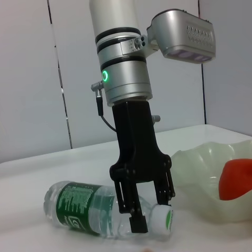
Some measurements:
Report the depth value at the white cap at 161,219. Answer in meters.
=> About 0.364 m
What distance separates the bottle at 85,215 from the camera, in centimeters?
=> About 39.4 cm
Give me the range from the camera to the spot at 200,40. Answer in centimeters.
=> About 32.2 cm
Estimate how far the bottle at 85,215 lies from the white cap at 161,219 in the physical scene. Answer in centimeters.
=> About 9.6 cm
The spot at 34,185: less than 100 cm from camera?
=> Yes
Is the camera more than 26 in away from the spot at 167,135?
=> Yes
